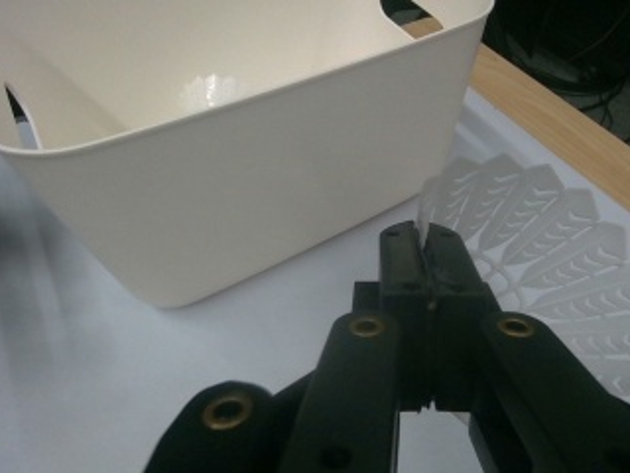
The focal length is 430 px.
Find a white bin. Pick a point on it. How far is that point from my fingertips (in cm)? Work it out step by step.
Where the fingertips would meet: pixel (407, 260), depth ~ 11.2 cm
White bin: pixel (243, 121), depth ~ 18.4 cm
Ahead = object depth - fingertip depth = 18.4 - 11.2 = 7.2 cm
Right of the fingertips ~ -6.5 cm
Down from the fingertips ~ -5.6 cm
Straight-line distance = sqrt(ahead**2 + right**2 + down**2) = sqrt(7.2**2 + (-6.5)**2 + (-5.6)**2) = 11.2 cm
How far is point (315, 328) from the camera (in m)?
0.275
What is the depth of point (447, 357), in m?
0.079
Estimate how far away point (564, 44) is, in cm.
140.4
